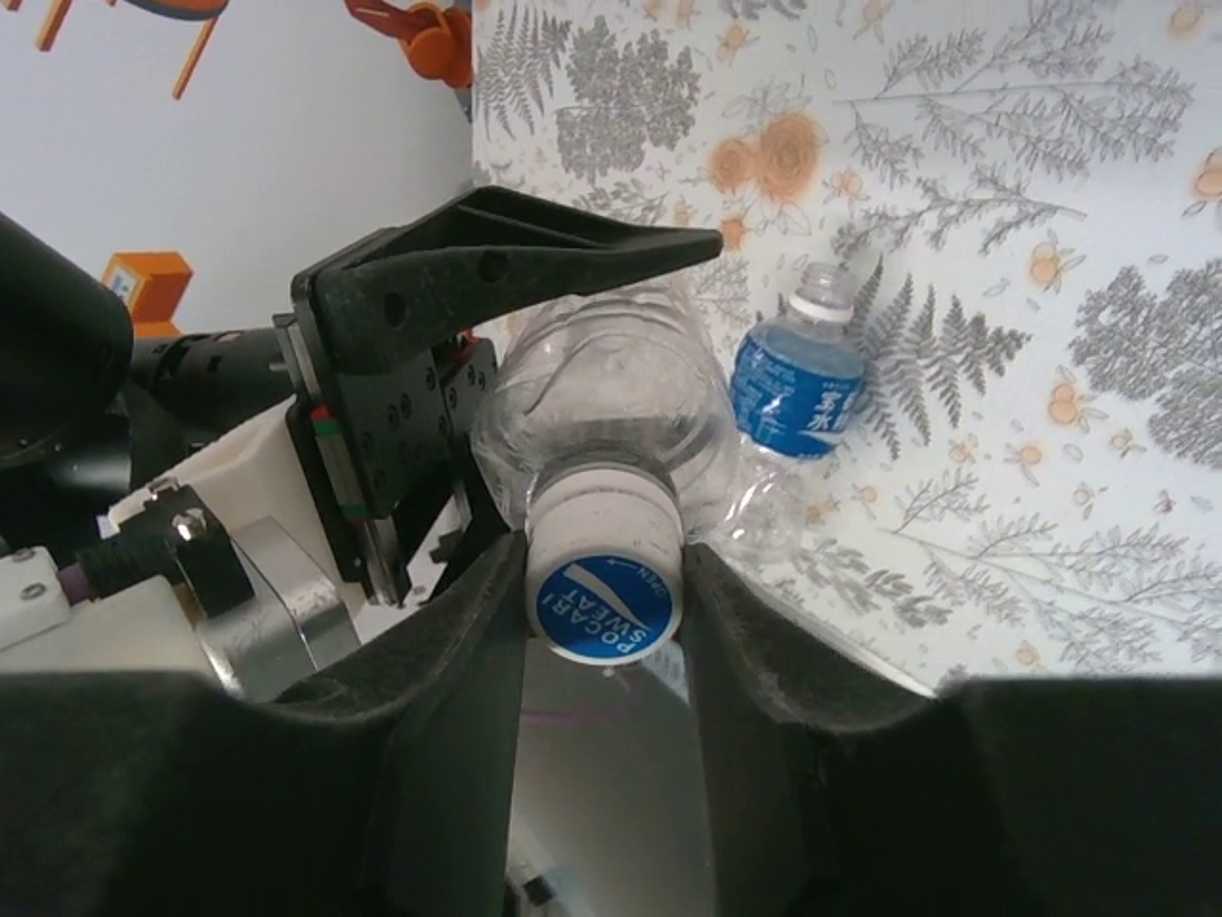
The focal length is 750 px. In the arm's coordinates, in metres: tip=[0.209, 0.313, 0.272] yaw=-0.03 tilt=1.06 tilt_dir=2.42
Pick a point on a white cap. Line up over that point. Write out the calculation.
White cap: at (604, 558)
Where the gripper would land: (1138, 400)
Error right in the picture ≈ 0.017 m, after correcting for the viewing angle (in raw pixels, the point is left of the landing spot)
Error up in the picture ≈ 0.008 m, after correcting for the viewing angle (in raw pixels, the point is below the landing spot)
Picture right, in the arm's axes = (cos(yaw), sin(yaw)) = (cos(-0.03), sin(-0.03)) = (1.000, -0.030)
Picture up, in the arm's axes = (-sin(yaw), cos(yaw)) = (0.030, 1.000)
Move = error right × picture right + error up × picture up = 0.017 × (1.000, -0.030) + 0.008 × (0.030, 1.000) = (0.017, 0.007) m
New position = tip + move = (0.209, 0.313) + (0.017, 0.007) = (0.226, 0.320) m
Length of the move = √(0.017² + 0.007²) = 0.018 m
Lined up before moving (within 0.02 m)? 0.018 < 0.02, so yes
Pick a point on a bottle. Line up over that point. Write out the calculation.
Bottle: at (604, 440)
Where the gripper would land: (1138, 400)
Error right in the picture ≈ -0.016 m
Error up in the picture ≈ 0.018 m, after correcting for the viewing angle (in raw pixels, the point is below the landing spot)
Picture right, in the arm's axes = (cos(yaw), sin(yaw)) = (cos(-0.03), sin(-0.03)) = (1.000, -0.030)
Picture up, in the arm's axes = (-sin(yaw), cos(yaw)) = (0.030, 1.000)
Move = error right × picture right + error up × picture up = -0.016 × (1.000, -0.030) + 0.018 × (0.030, 1.000) = (-0.015, 0.018) m
New position = tip + move = (0.209, 0.313) + (-0.015, 0.018) = (0.194, 0.331) m
Length of the move = √((-0.015)² + 0.018²) = 0.023 m
Lined up before moving (within 0.02 m)? 0.023 ≥ 0.02, so no
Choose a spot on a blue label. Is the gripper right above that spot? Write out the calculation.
Blue label: at (604, 606)
Where the gripper would land: (1138, 400)
Error right in the picture ≈ 0.015 m, after correcting for the viewing angle (in raw pixels, the point is left of the landing spot)
Error up in the picture ≈ -0.003 m
Picture right, in the arm's axes = (cos(yaw), sin(yaw)) = (cos(-0.03), sin(-0.03)) = (1.000, -0.030)
Picture up, in the arm's axes = (-sin(yaw), cos(yaw)) = (0.030, 1.000)
Move = error right × picture right + error up × picture up = 0.015 × (1.000, -0.030) + (-0.003) × (0.030, 1.000) = (0.015, -0.003) m
New position = tip + move = (0.209, 0.313) + (0.015, -0.003) = (0.224, 0.310) m
Length of the move = √(0.015² + (-0.003)²) = 0.015 m
Lined up (within 0.02 m)? 0.015 < 0.02, so yes
